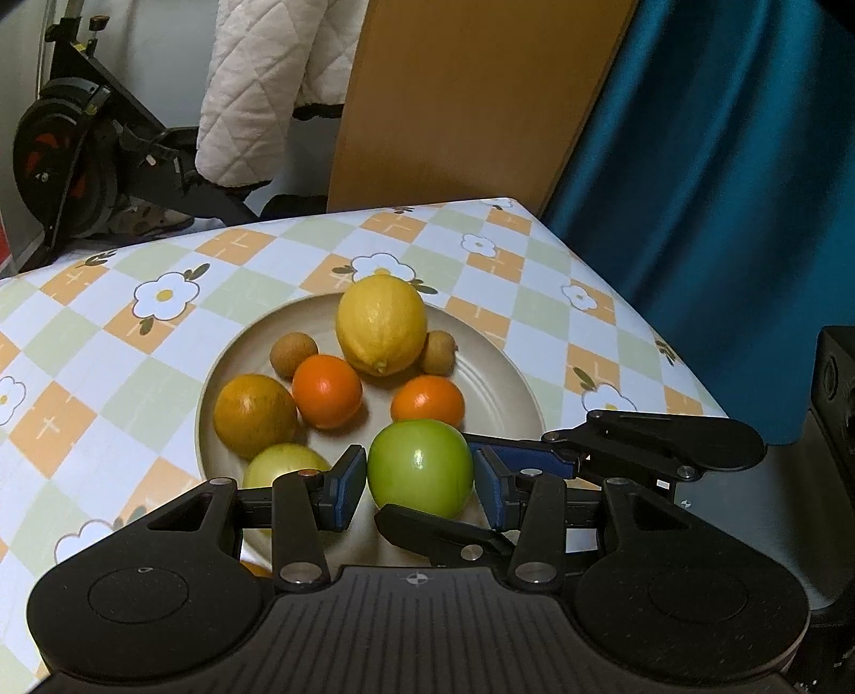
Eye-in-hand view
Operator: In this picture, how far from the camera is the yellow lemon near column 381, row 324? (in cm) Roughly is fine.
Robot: The yellow lemon near column 381, row 324 sits about 22 centimetres away.
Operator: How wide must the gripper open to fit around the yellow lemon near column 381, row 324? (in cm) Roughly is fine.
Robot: That'd be about 6 centimetres.
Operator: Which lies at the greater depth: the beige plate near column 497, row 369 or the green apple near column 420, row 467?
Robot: It's the beige plate.
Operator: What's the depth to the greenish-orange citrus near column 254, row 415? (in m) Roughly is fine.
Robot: The camera is 0.18 metres from the greenish-orange citrus near column 254, row 415.
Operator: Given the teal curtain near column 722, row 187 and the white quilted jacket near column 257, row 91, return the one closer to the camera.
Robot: The teal curtain is closest.
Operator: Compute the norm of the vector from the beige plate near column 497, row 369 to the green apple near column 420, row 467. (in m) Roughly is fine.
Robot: It comes to 0.13 metres.
